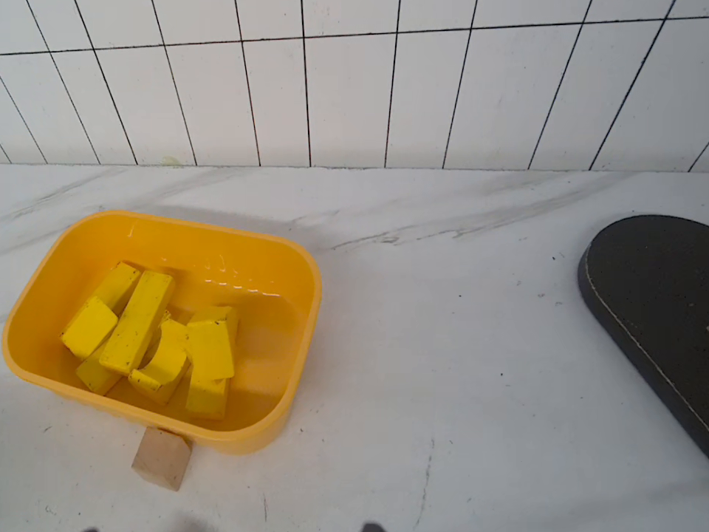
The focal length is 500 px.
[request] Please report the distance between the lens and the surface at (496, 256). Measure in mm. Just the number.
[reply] 482
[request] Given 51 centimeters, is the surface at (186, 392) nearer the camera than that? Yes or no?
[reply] Yes
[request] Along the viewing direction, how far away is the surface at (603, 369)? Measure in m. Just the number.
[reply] 0.424
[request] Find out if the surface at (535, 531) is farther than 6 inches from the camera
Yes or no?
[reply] Yes
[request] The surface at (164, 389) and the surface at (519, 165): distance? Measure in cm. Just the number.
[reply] 40.0
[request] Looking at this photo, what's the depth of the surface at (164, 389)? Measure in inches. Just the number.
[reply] 14.6
